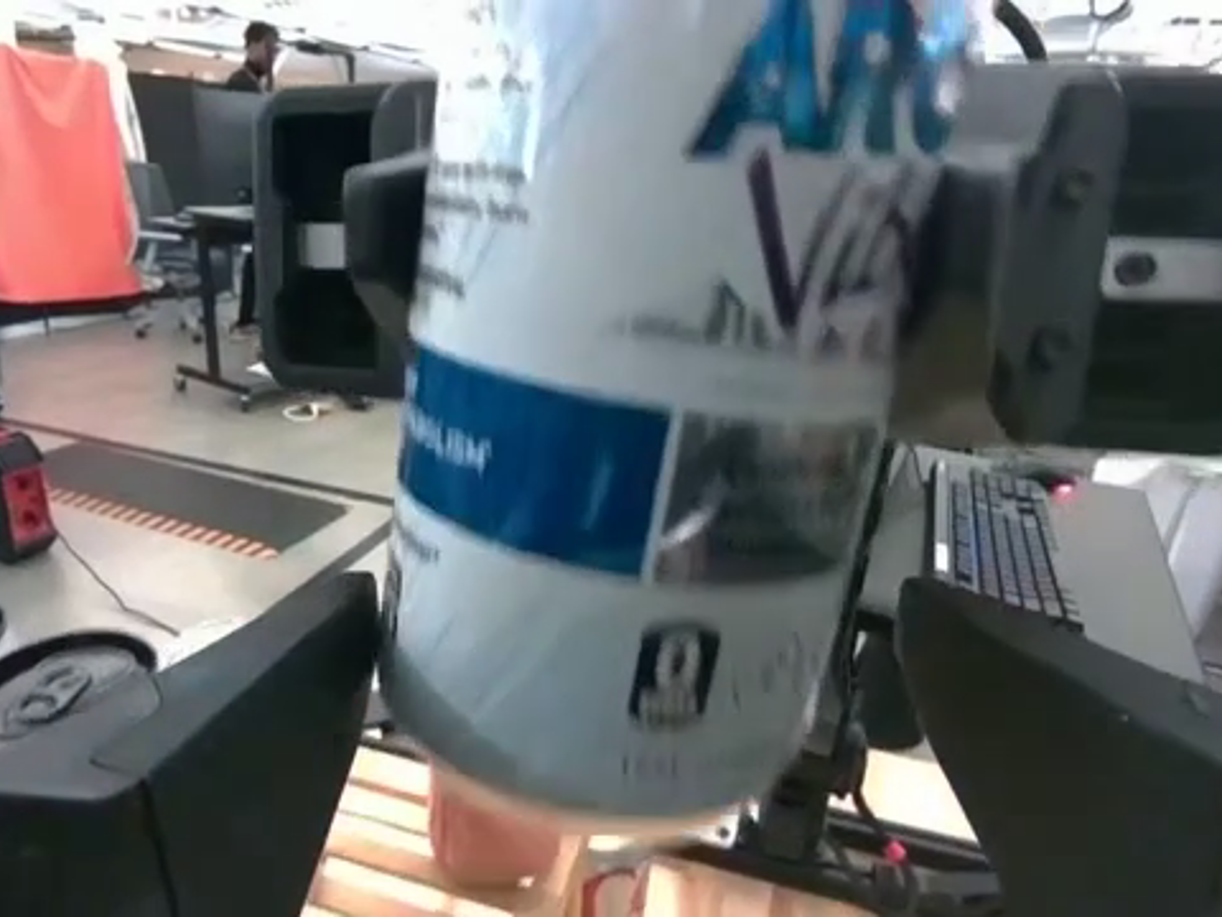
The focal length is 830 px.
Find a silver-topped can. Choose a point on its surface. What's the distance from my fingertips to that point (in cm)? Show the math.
Where the fingertips would meet: pixel (641, 610), depth ~ 11.0 cm
Silver-topped can: pixel (691, 143), depth ~ 7.5 cm
Ahead = object depth - fingertip depth = 7.5 - 11.0 = -3.5 cm
Right of the fingertips ~ 0.1 cm
Down from the fingertips ~ -4.8 cm
Distance = sqrt(ahead**2 + right**2 + down**2) = sqrt((-3.5)**2 + 0.1**2 + (-4.8)**2) = 5.9 cm
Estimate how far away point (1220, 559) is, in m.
2.42
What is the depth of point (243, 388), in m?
4.22
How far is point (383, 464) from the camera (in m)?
3.57
